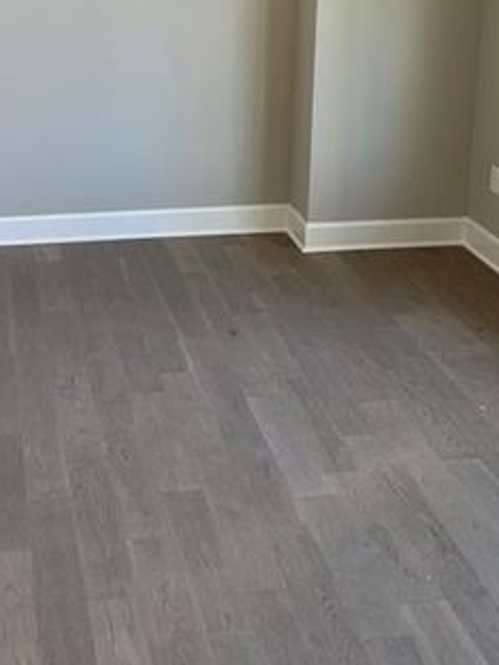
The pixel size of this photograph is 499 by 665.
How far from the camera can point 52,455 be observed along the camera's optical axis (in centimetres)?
318

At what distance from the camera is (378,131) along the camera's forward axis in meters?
4.66

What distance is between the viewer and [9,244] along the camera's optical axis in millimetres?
4688

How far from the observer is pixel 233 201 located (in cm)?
489

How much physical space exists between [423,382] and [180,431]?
0.88 m

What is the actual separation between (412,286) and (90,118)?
1553 mm

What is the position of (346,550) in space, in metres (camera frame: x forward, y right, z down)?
(2.85, 0.24, 0.54)

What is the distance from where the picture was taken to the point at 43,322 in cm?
399

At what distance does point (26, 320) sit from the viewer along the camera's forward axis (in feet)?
13.1

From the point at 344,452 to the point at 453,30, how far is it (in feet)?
7.15

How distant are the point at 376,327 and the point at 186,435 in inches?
41.9

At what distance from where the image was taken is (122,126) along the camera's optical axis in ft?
15.2

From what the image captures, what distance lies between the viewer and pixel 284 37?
4645 mm

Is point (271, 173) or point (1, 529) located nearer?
point (1, 529)

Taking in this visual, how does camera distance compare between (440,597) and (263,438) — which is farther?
(263,438)

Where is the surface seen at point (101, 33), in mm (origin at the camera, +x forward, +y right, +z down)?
(4427, -635, -1284)

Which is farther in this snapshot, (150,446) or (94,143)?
(94,143)

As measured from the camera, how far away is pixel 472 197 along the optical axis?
15.9 feet

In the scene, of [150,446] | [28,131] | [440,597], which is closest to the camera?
[440,597]

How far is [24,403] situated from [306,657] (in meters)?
1.35

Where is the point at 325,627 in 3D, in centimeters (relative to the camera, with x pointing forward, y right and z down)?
(259, 17, 66)

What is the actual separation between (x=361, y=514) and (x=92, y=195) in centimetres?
227

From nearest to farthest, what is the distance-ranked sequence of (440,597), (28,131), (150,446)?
(440,597)
(150,446)
(28,131)
